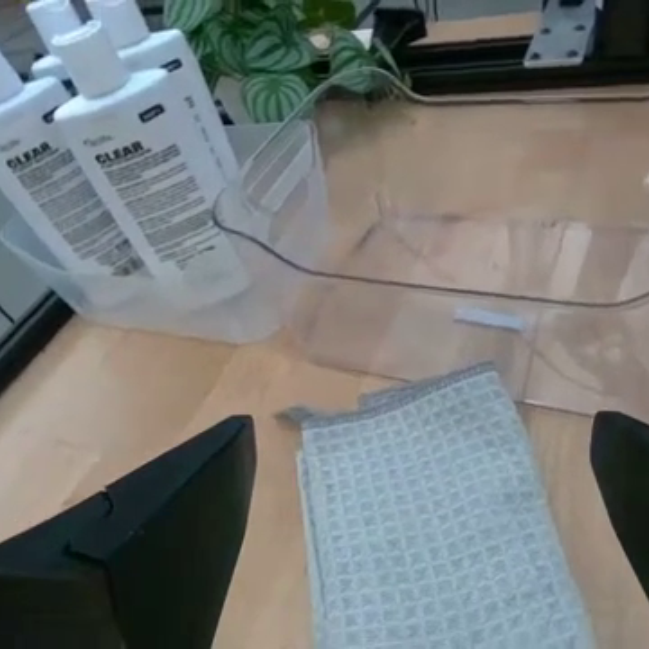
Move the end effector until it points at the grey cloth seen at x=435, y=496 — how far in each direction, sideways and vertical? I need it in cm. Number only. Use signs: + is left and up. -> [-1.9, -9.8]
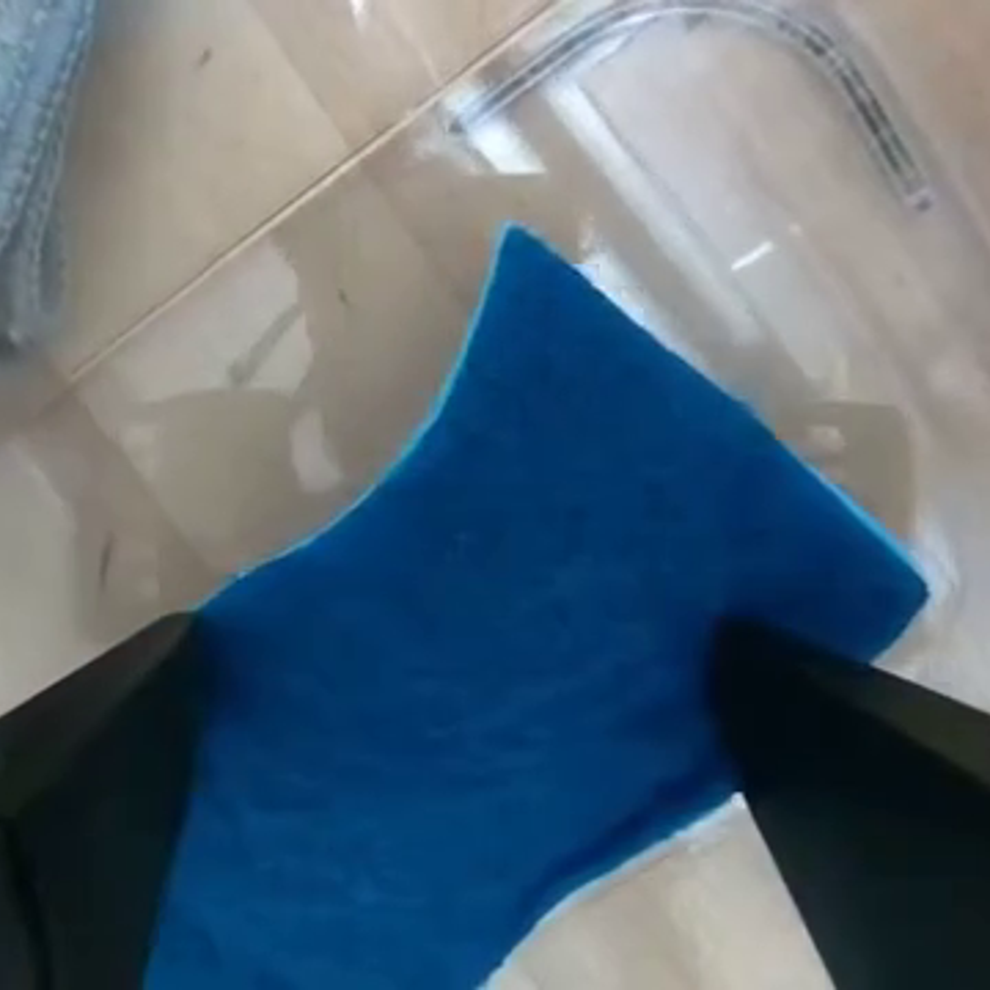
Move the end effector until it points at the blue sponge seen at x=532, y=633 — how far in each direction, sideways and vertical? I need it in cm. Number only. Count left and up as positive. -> [-0.7, 0.5]
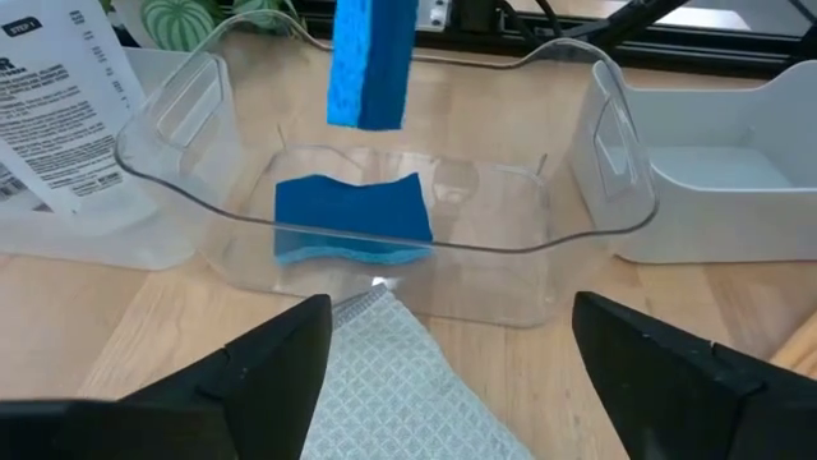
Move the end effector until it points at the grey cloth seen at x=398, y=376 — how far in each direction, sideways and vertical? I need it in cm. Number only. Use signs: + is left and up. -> [1.7, -8.7]
